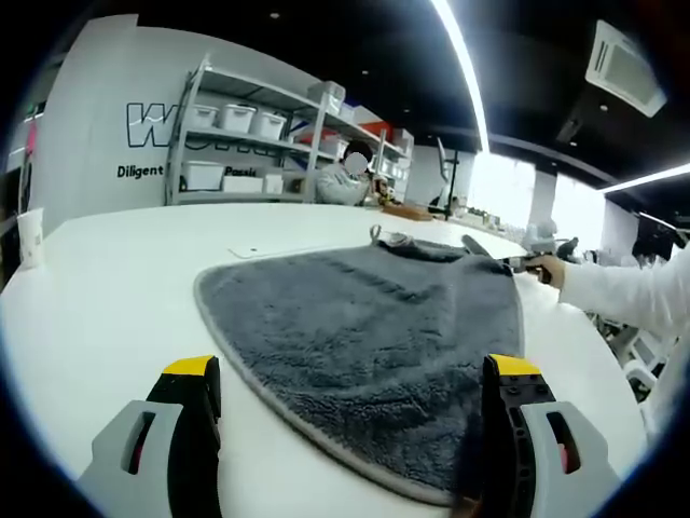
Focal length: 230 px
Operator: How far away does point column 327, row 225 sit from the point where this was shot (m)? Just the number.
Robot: 0.645
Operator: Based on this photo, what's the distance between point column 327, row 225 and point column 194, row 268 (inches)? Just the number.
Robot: 17.2
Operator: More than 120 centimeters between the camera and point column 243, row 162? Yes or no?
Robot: Yes.
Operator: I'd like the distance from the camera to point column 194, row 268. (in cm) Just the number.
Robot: 24.3
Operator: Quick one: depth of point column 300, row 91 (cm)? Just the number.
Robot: 258.8
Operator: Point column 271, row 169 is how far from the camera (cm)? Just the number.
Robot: 269.3
